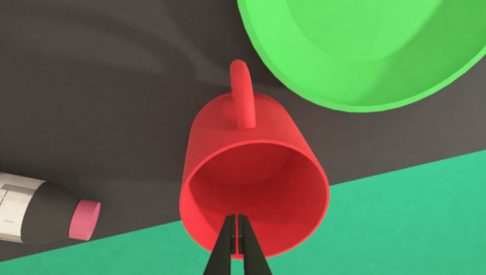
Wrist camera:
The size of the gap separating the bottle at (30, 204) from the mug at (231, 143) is 3.2 inches.
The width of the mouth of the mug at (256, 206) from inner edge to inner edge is 3.4 inches.
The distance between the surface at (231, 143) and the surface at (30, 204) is 6.4 inches.
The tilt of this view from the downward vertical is 28°.
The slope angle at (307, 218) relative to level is 90°.
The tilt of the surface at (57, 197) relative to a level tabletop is 82°.
